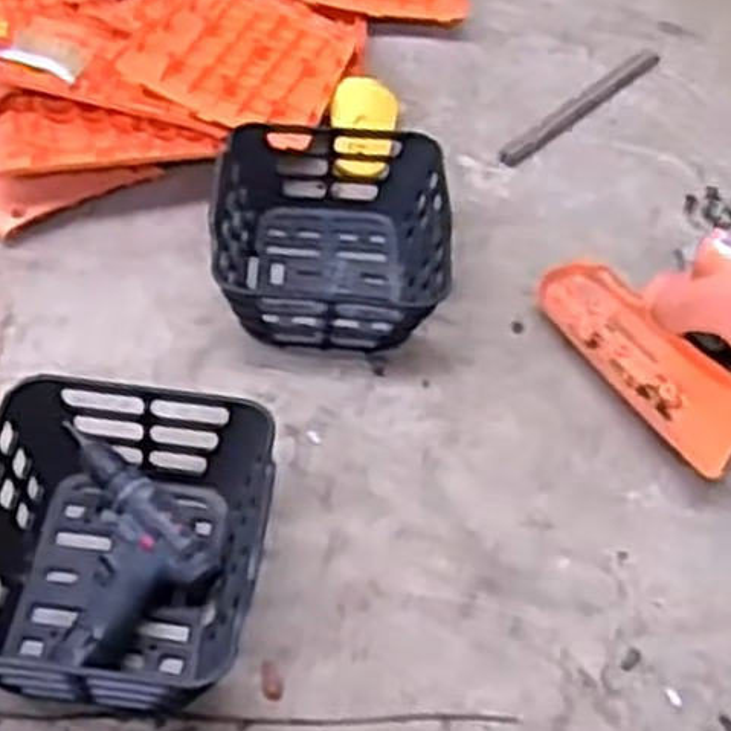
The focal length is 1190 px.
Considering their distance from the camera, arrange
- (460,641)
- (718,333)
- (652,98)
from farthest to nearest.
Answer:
(652,98) > (718,333) > (460,641)

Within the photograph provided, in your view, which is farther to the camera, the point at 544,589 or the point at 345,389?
the point at 345,389

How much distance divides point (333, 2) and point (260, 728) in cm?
130.9

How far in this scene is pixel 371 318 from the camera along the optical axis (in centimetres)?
152.7

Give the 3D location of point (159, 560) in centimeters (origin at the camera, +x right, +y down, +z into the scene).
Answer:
(-20.2, 19.1, 115.0)

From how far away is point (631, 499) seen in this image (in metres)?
1.361

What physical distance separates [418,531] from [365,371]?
0.838 ft

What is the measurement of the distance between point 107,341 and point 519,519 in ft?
1.800

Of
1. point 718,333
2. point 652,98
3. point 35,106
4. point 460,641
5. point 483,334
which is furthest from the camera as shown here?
point 652,98

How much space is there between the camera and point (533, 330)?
154.9 centimetres

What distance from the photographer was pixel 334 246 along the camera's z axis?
1623mm

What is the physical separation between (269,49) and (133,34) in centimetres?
20.6

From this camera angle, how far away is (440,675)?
1160mm

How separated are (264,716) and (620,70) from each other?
1.360 meters

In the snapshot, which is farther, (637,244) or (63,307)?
(637,244)

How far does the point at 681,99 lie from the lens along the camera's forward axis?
2001 millimetres

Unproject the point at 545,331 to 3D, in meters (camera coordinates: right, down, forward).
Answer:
(0.230, -0.043, 1.546)

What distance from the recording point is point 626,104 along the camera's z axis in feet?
6.450

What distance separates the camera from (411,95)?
6.331ft

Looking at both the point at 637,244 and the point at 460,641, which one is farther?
the point at 637,244

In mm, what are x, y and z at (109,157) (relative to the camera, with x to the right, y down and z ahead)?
(-350, -283, 1612)

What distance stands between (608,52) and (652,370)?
32.55 inches

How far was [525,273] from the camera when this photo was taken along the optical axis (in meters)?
1.636
